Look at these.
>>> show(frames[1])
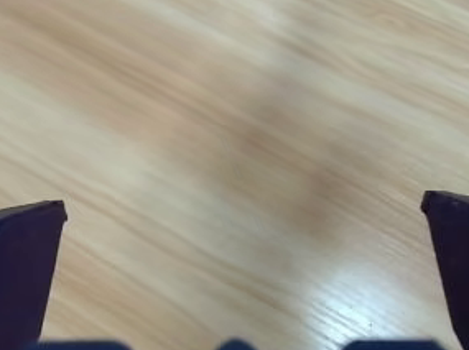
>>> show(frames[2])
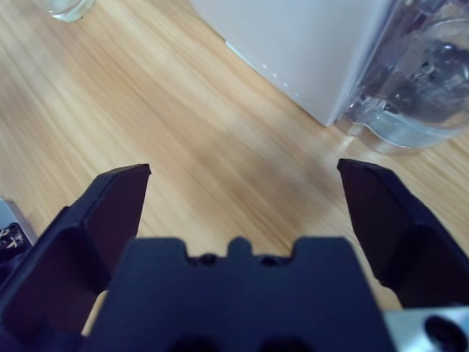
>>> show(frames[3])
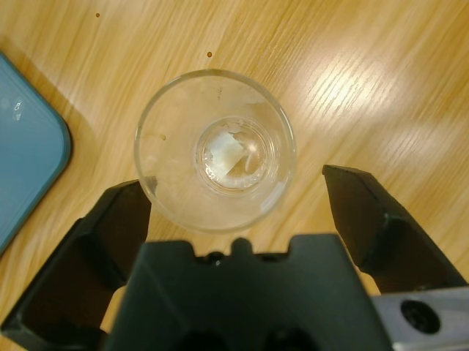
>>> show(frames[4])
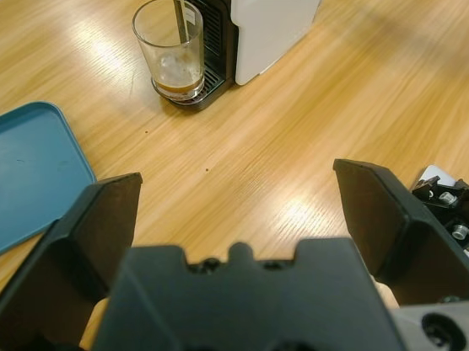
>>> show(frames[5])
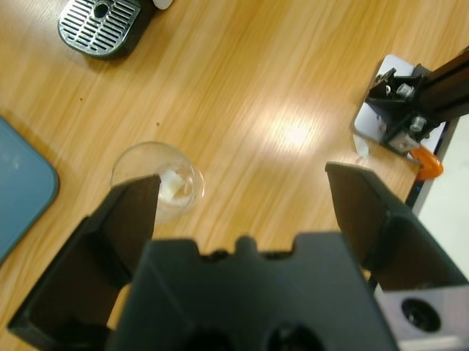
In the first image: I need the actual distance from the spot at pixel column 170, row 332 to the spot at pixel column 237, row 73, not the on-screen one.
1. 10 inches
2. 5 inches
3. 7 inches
3
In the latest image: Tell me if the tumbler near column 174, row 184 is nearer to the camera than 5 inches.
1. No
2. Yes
1
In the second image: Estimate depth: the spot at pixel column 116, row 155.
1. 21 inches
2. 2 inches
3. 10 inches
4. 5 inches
3
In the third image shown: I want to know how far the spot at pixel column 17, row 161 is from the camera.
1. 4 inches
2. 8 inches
2
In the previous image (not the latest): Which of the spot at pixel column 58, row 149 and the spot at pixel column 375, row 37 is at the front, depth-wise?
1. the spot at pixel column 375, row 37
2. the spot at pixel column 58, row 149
2
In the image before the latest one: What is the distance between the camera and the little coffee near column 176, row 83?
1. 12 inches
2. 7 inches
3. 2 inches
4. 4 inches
1
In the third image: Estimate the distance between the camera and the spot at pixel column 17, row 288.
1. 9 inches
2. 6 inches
1
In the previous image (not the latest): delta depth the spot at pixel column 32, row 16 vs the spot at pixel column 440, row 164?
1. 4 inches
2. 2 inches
2
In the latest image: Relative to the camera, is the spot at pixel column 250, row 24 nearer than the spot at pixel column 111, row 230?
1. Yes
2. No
2
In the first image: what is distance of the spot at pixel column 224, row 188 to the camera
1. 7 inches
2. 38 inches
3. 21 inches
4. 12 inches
4
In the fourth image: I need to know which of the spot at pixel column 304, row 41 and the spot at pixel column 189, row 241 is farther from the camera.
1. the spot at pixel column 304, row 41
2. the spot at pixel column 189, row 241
1
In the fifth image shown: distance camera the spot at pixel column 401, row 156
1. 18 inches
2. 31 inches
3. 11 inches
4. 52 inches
3
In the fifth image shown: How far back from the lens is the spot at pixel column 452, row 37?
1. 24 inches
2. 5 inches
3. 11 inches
3
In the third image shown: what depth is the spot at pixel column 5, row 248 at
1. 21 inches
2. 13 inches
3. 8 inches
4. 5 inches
3
